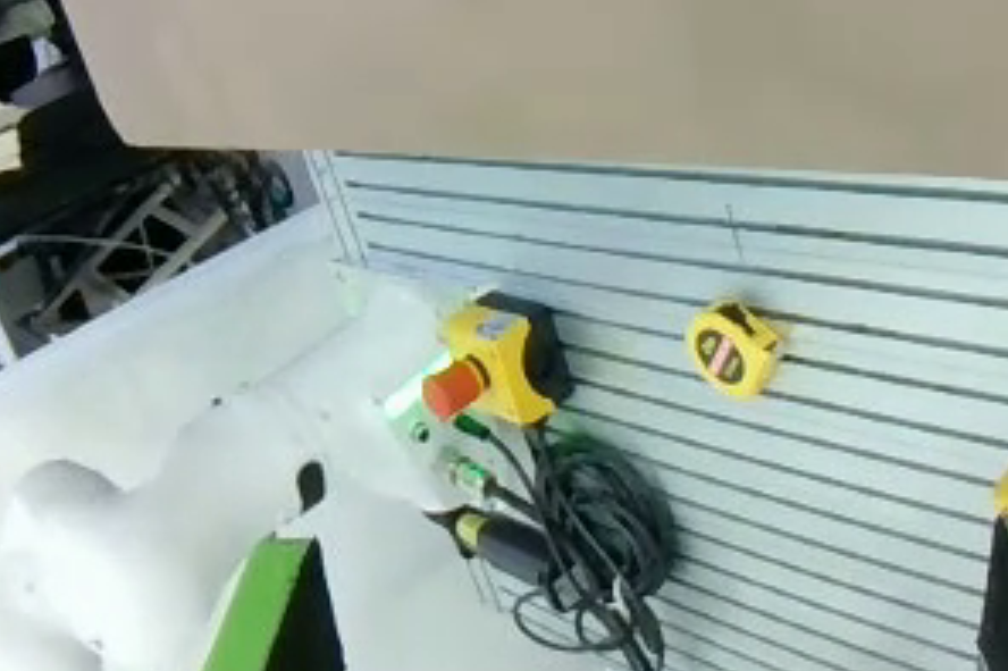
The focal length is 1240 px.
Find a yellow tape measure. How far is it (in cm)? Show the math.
Position in the image: (733, 345)
Endpoints: (699, 315), (764, 380)
Apparent size = √((764 − 699)² + (380 − 315)²) = 92 px
Actual size ≈ 5.7 cm
Distance = focal length × actual size ÷ apparent size = 1240 × 5.7 ÷ 92 = 76.8 cm
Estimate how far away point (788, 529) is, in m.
0.838
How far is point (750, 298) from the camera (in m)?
0.760
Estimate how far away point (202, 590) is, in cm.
83.9
